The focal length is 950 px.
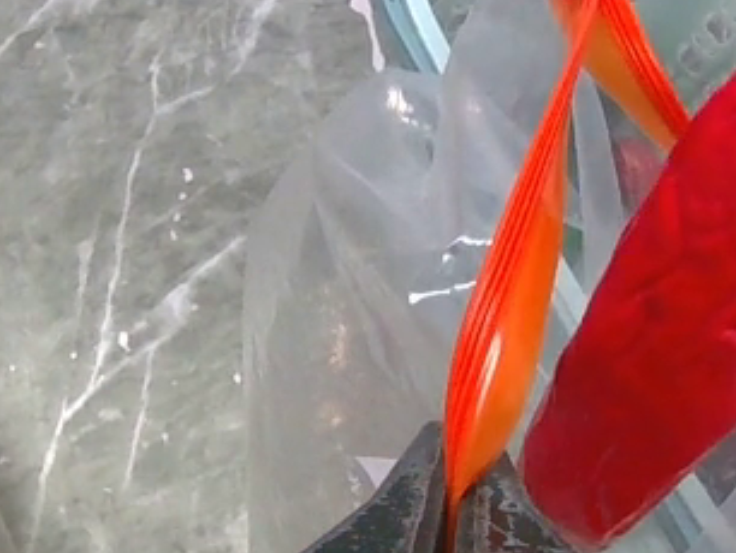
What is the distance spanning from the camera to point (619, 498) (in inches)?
6.00

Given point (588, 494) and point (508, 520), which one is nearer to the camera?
point (508, 520)

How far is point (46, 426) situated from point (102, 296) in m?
0.058

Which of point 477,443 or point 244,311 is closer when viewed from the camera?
point 477,443

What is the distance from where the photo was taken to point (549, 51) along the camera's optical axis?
6.28 inches

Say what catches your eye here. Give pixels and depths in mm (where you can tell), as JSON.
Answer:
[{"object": "red toy chilli pepper", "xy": [713, 308], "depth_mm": 119}, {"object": "floppy clear plastic bag", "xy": [337, 284]}, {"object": "thin orange-red zipper strip", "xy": [518, 272], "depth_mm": 119}]

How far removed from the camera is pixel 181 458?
0.391 m

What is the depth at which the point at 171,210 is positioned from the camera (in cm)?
43.3

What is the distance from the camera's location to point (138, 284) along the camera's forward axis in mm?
416

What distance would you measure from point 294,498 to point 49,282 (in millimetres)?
135

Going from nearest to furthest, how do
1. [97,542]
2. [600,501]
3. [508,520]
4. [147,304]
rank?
[508,520]
[600,501]
[97,542]
[147,304]

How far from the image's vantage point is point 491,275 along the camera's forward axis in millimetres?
120

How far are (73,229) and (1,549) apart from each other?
135mm

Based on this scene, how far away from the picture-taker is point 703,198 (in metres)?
0.116

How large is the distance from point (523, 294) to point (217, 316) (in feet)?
1.019

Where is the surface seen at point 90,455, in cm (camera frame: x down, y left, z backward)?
(7.1, 10.8, -38.5)

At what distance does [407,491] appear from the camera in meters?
0.122

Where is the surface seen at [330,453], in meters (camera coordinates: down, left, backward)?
(0.073, 0.015, -0.389)
